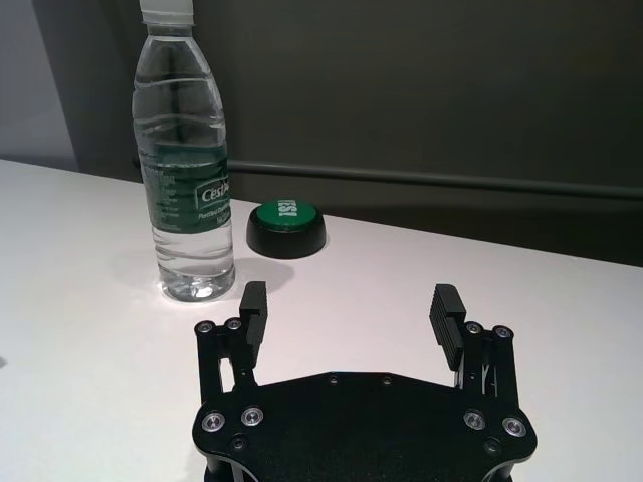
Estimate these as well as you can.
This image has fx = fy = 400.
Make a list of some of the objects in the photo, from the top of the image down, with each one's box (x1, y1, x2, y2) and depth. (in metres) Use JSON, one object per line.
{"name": "clear plastic water bottle", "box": [133, 0, 235, 301], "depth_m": 0.256}
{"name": "green and black button", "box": [246, 199, 326, 259], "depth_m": 0.398}

